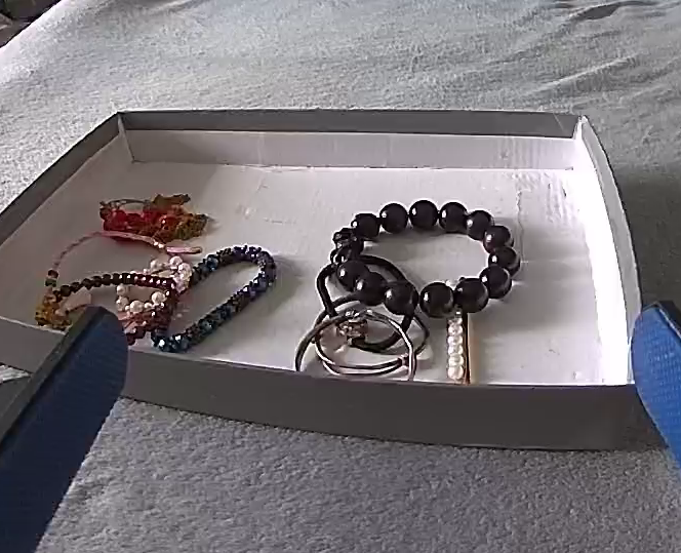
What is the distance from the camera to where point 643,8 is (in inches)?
22.19

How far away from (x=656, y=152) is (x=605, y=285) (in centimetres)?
15.8

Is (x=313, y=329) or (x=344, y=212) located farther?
(x=344, y=212)

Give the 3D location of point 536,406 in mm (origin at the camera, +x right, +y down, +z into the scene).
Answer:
(61, 43, 192)

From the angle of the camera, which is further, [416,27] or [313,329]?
[416,27]

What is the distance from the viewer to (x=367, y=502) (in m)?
0.204

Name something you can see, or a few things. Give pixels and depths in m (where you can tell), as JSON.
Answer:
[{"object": "black bead bracelet", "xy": [428, 252]}, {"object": "dark blue bracelet", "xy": [223, 293]}, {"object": "shallow grey tray", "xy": [217, 386], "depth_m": 0.219}, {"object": "red charm", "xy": [146, 222], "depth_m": 0.330}]

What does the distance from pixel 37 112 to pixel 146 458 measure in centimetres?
37.0

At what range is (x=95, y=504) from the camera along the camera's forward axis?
207 mm

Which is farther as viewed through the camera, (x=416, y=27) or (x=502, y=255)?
(x=416, y=27)

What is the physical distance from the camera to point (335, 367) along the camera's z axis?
0.817 ft

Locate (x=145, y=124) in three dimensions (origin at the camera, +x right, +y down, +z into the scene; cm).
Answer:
(-12.5, -9.3, 38.1)

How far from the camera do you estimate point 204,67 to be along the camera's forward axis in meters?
0.530

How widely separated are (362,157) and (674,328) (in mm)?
277

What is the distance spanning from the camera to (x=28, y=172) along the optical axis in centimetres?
40.1

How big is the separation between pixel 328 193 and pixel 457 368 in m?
0.146

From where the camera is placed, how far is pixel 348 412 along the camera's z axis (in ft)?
0.697

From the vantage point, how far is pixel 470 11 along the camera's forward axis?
22.75 inches
